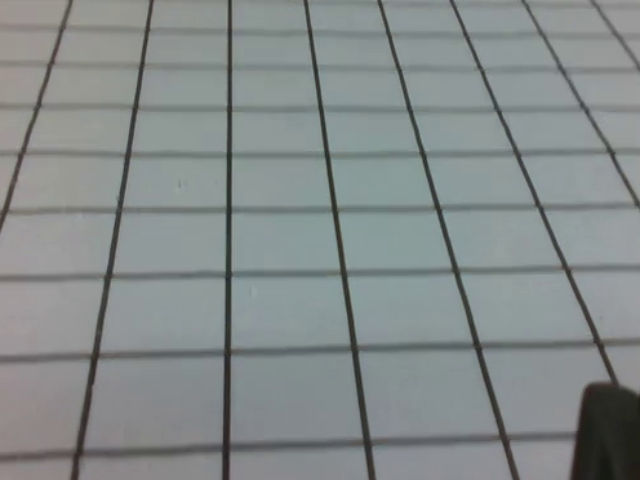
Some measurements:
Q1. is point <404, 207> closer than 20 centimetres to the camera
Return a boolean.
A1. false

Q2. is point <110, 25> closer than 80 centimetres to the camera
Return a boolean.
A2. true

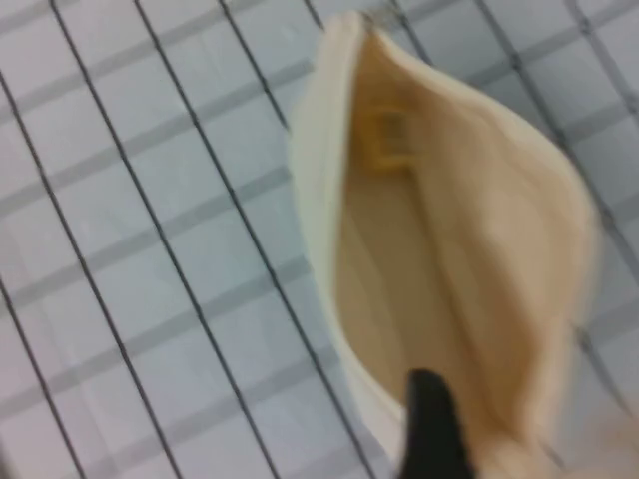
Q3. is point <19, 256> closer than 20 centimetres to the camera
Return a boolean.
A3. false

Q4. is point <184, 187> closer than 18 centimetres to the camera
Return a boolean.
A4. false

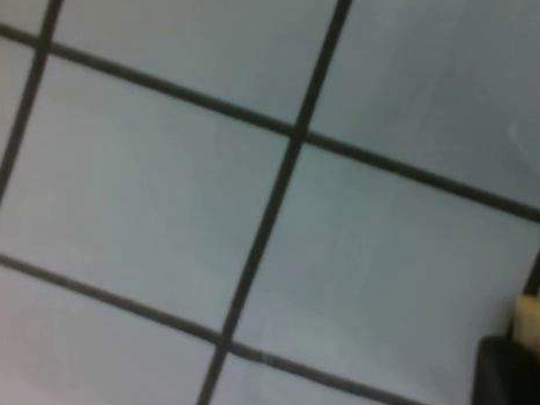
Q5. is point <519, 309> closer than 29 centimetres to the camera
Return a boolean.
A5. true

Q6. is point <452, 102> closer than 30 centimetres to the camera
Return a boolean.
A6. true

